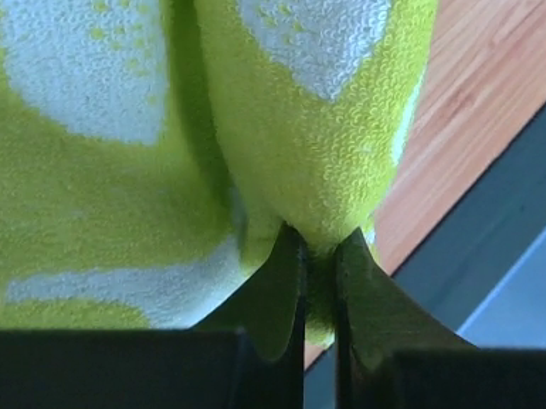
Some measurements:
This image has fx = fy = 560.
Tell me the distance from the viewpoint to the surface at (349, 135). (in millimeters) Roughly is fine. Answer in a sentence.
From the lens, the surface at (349, 135) is about 113 millimeters away.
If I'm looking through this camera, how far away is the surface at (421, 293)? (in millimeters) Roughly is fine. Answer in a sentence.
The surface at (421, 293) lies at roughly 295 millimeters from the camera.
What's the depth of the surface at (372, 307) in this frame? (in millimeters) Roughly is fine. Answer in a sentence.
From where the picture was taken, the surface at (372, 307) is about 88 millimeters away.
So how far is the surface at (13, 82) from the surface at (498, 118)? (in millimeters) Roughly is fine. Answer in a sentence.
A string stretched from the surface at (13, 82) to the surface at (498, 118) would measure 209 millimeters.
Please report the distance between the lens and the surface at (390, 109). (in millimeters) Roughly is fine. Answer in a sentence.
The surface at (390, 109) sits 113 millimeters from the camera.
